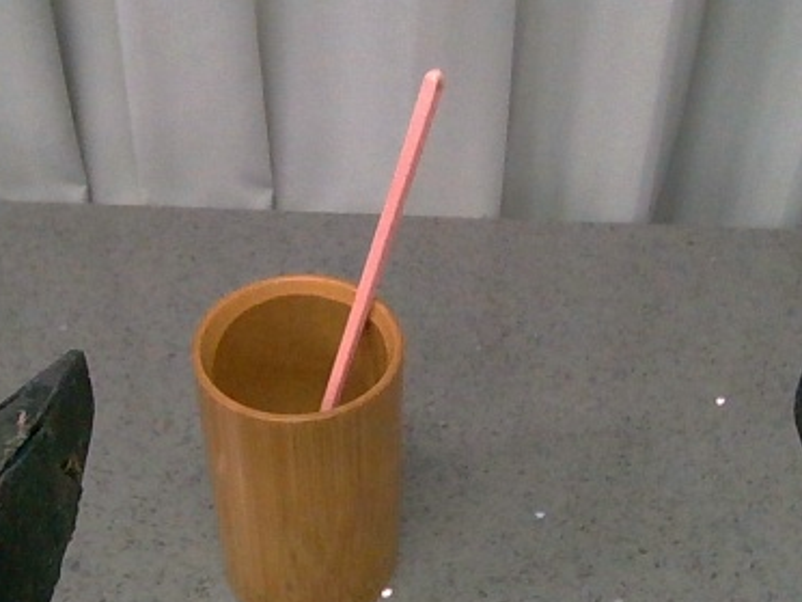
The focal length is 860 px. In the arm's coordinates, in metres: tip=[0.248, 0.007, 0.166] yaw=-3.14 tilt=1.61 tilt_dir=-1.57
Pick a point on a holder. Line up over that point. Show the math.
Holder: at (300, 456)
Going straight down, the gripper lands: below the picture
Offset right in the picture: about -0.034 m
Offset up in the picture: about 0.146 m
Picture right, in the arm's axes = (cos(yaw), sin(yaw)) = (cos(-3.14), sin(-3.14)) = (-1.000, -0.002)
Picture up, in the arm's axes = (-sin(yaw), cos(yaw)) = (0.002, -1.000)
Move = offset right * picture right + offset up * picture up = -0.034 * (-1.000, -0.002) + 0.146 * (0.002, -1.000) = (0.034, -0.146) m
Target = tip + move = (0.248, 0.007) + (0.034, -0.146) = (0.282, -0.139) m
Distance to move = sqrt(0.034^2 + (-0.146)^2) = 0.150 m
Already lined up (within 0.02 m)? 0.150 >= 0.02, so no
